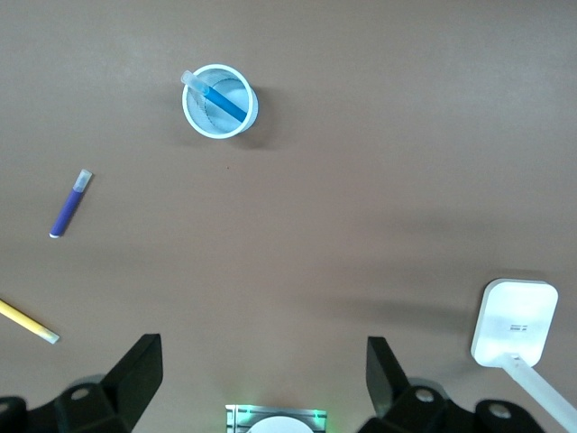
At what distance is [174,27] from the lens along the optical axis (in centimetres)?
50.6

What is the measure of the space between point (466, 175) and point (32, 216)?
0.72m

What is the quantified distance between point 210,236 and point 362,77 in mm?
349

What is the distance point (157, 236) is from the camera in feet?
1.93

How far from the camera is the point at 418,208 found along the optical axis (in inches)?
22.38

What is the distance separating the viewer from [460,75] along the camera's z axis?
515mm

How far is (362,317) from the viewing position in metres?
0.62

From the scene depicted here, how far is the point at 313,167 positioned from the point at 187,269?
0.911 ft

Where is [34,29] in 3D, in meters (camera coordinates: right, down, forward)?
(-0.377, -0.278, 0.511)

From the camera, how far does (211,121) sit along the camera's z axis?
0.54 m

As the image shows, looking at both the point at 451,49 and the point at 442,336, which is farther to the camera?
the point at 442,336

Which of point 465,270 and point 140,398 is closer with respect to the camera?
point 140,398

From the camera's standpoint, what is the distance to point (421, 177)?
55.6 cm

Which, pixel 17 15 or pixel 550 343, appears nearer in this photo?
pixel 17 15

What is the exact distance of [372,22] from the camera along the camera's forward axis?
0.50 metres

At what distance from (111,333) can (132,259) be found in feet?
0.52

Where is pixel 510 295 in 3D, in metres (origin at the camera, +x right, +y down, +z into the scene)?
(0.374, 0.132, 0.588)
